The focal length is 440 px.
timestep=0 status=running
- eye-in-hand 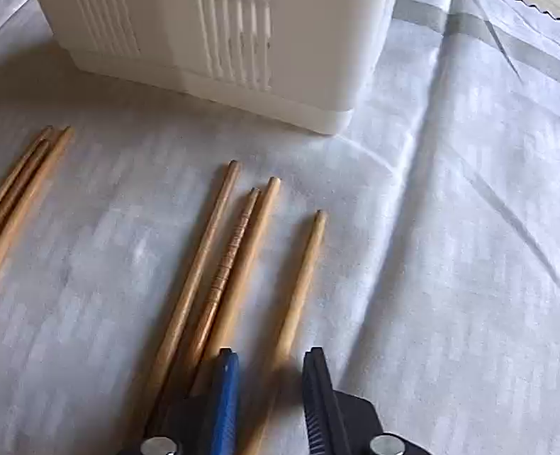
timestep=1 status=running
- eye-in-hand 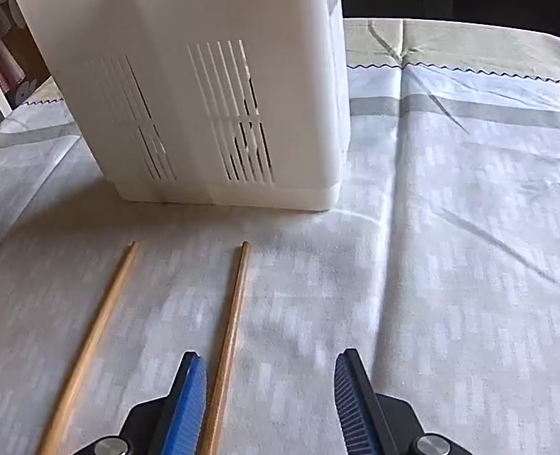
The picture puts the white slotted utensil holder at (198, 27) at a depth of 15 cm.
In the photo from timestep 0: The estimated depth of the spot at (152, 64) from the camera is 16 cm.
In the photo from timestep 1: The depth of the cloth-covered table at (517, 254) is 19 cm.
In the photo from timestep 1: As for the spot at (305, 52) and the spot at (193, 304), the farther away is the spot at (193, 304).
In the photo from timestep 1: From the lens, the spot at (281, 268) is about 20 cm away.
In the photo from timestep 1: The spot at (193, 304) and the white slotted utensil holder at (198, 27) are 12 cm apart.
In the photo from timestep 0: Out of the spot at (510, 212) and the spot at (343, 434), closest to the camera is the spot at (343, 434).
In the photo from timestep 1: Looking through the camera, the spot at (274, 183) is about 21 cm away.
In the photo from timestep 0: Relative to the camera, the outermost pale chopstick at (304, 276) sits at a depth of 14 cm.
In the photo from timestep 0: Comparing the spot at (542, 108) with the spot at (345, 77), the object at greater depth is the spot at (542, 108).
